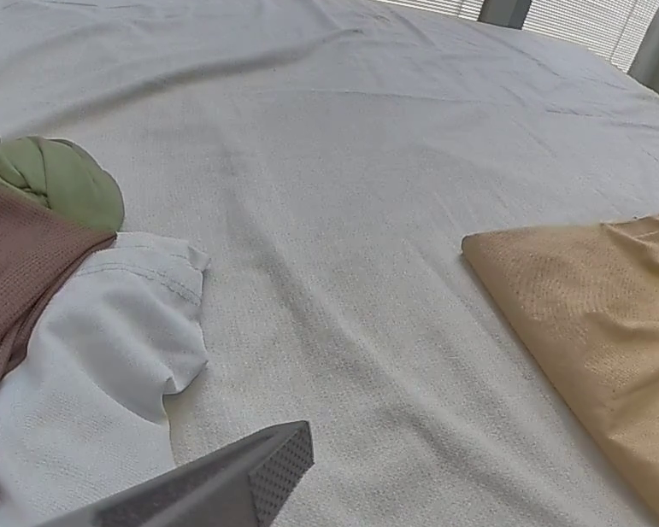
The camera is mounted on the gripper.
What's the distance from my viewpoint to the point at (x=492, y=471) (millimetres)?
224 millimetres
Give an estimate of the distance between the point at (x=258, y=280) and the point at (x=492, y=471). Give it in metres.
0.188 metres
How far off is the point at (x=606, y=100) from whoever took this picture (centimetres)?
80.9 centimetres
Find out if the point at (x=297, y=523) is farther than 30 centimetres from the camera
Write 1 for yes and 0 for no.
0
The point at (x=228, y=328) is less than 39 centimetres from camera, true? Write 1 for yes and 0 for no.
1
